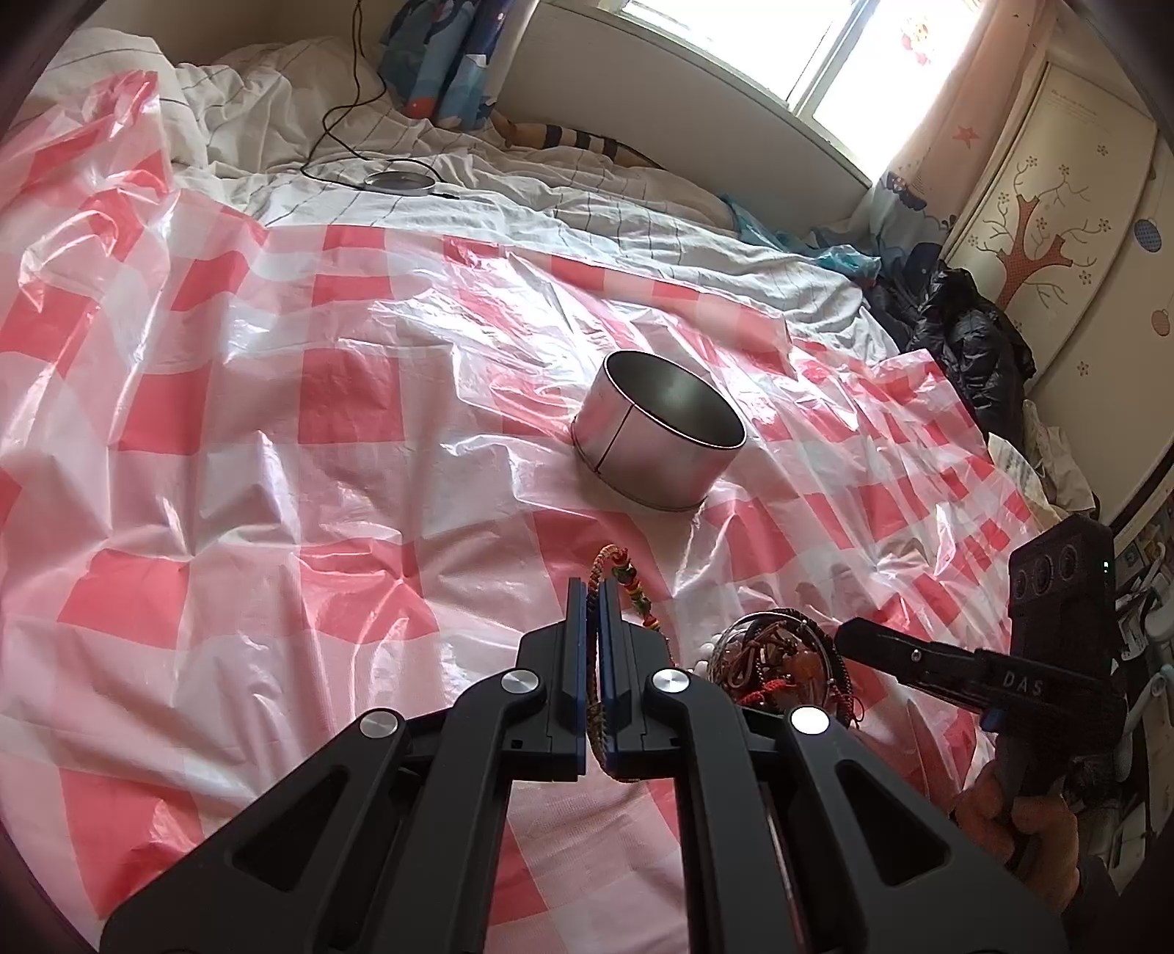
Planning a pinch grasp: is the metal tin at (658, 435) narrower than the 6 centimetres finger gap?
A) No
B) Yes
A
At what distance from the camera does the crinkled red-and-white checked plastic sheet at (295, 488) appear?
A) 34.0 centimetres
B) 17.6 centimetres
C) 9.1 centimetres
B
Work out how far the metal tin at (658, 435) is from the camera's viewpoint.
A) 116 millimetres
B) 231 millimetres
B
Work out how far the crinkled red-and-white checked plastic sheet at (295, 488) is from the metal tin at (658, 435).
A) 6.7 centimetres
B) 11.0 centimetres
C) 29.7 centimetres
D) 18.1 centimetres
D
